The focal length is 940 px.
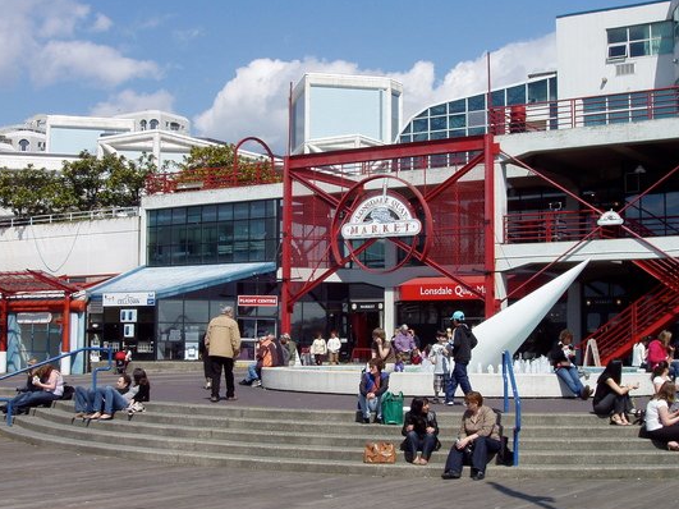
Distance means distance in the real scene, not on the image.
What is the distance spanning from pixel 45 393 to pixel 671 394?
1195 centimetres

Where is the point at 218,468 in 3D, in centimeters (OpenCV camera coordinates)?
(-176, 311, 1355)

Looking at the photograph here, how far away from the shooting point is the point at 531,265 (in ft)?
106

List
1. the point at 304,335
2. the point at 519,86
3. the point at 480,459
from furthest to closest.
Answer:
1. the point at 519,86
2. the point at 304,335
3. the point at 480,459

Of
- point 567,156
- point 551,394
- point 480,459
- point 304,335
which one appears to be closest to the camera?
point 480,459

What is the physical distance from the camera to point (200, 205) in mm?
42533

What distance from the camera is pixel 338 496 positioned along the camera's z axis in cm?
1114

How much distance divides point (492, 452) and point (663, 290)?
62.9ft

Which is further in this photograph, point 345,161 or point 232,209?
point 232,209

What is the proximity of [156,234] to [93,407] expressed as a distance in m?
27.5

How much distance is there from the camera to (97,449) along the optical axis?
14895mm

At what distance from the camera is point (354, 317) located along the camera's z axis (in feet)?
134

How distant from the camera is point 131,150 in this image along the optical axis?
71400mm

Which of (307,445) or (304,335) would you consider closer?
(307,445)

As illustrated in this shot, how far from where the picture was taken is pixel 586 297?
1408 inches

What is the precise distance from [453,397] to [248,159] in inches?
1622

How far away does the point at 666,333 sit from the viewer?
66.8 feet

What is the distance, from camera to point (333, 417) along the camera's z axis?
1507 cm

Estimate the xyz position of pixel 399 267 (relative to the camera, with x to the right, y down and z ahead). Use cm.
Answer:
(220, 49, 3435)

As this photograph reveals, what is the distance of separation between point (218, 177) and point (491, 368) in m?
28.7

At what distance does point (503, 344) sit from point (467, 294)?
17149 millimetres

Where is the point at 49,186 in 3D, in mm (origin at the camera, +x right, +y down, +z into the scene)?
(-16227, -3824, 52327)

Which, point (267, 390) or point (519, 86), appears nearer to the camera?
point (267, 390)
